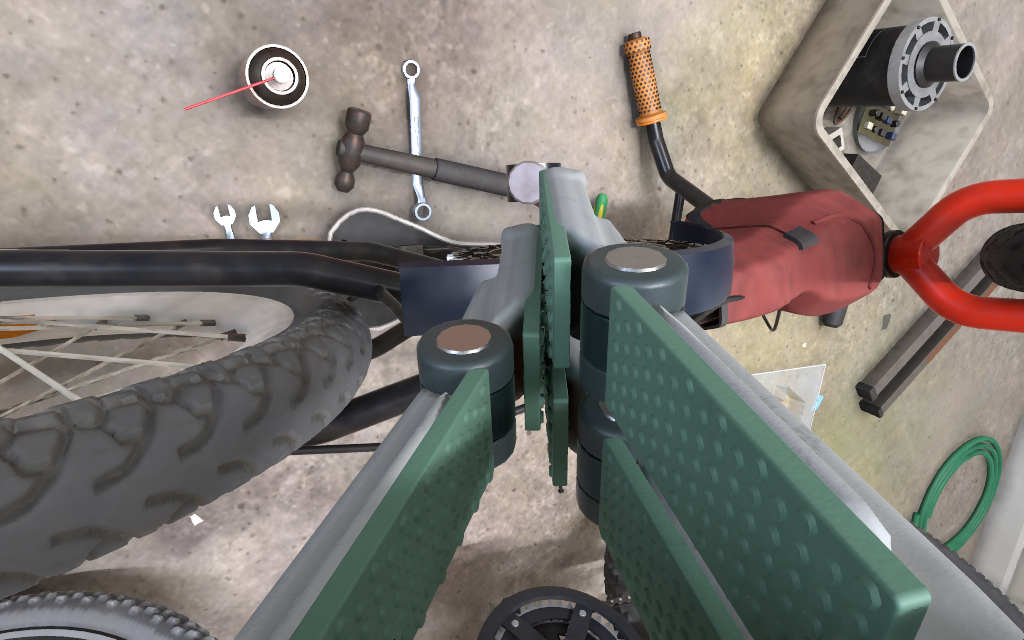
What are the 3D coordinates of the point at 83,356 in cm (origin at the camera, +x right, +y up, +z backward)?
(-20.7, -1.8, -29.5)

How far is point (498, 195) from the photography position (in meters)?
0.803

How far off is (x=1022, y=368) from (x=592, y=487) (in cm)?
206.8

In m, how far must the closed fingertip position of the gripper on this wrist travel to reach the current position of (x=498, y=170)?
0.646

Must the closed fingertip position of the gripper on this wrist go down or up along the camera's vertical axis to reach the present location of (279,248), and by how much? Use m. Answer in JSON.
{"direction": "up", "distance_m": 0.042}

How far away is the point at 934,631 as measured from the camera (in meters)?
0.056

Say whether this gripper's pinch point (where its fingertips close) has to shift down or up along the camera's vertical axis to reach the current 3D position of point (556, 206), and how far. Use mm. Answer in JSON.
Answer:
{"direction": "up", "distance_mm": 19}

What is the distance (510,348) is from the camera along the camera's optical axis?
0.123m

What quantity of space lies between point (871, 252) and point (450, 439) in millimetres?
552

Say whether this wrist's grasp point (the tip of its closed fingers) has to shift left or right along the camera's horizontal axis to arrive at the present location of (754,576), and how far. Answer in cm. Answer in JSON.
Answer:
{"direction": "right", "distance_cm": 2.0}

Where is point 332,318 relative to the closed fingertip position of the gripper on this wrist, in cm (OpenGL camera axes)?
(-10.1, -0.7, -13.7)

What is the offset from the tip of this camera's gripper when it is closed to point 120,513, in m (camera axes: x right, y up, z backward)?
(-0.124, -0.065, -0.004)

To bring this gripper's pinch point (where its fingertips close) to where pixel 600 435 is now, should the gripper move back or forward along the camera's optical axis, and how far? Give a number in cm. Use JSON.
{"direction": "back", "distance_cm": 5.0}

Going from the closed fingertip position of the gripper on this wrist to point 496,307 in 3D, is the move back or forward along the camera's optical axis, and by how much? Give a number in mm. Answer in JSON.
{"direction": "back", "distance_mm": 36}

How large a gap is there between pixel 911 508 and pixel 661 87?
4.540ft

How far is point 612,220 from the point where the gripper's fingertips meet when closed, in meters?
0.750

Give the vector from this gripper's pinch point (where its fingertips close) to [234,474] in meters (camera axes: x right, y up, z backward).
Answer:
(-0.107, -0.062, -0.039)

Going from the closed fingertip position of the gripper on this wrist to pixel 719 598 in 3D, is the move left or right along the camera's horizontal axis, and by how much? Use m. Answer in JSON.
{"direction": "right", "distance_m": 0.022}

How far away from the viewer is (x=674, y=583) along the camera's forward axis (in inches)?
3.81

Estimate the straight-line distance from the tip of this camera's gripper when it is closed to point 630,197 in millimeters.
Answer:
765
